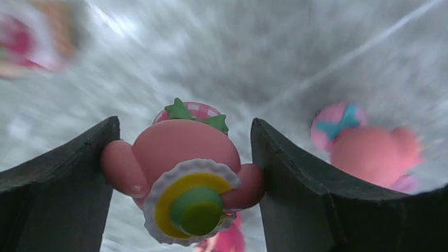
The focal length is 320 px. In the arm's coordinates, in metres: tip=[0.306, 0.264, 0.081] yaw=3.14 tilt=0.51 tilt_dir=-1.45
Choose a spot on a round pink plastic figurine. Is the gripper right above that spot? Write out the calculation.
Round pink plastic figurine: pixel (379, 156)
Spot straight below the gripper: (185, 126)
Offset right in the picture ≈ 0.103 m
Offset up in the picture ≈ -0.028 m
Picture right, in the arm's axes = (cos(yaw), sin(yaw)) = (cos(3.14), sin(3.14)) = (-1.000, 0.002)
Picture up, in the arm's axes = (-sin(yaw), cos(yaw)) = (-0.002, -1.000)
Move = offset right × picture right + offset up × picture up = 0.103 × (-1.000, 0.002) + (-0.028) × (-0.002, -1.000) = (-0.103, 0.028) m
Goal = tip + move = (0.306, 0.264) + (-0.103, 0.028) = (0.203, 0.292) m
Distance to move = √((-0.103)² + 0.028²) = 0.107 m
Lined up (within 0.02 m)? 0.107 ≥ 0.02, so no
